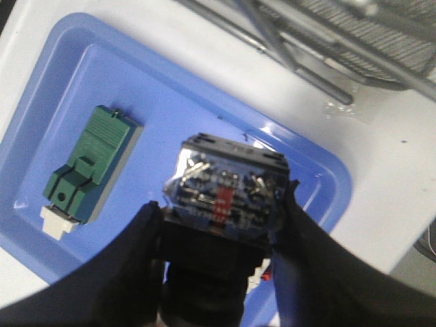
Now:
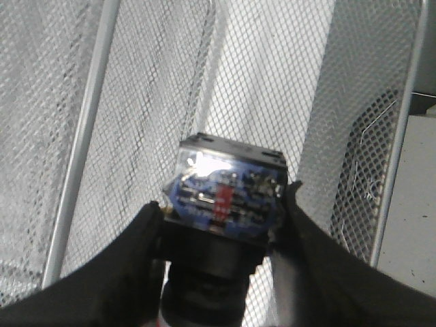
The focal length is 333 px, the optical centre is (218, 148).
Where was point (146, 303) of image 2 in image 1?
on the gripper
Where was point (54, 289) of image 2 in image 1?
on the gripper
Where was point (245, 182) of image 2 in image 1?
moved
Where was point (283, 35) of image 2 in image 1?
out of view
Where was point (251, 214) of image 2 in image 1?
moved
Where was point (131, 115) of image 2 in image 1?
out of view
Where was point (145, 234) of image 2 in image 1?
on the gripper
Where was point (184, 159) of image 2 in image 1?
moved
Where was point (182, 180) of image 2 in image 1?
moved
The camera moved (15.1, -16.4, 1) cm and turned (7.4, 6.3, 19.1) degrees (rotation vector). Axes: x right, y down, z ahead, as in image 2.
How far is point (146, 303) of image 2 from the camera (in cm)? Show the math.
Match in image 1: it moves with the camera, so can't triangulate
Depth ≈ 9.4 cm
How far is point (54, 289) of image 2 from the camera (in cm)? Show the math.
Match in image 1: it moves with the camera, so can't triangulate
Depth ≈ 6.7 cm
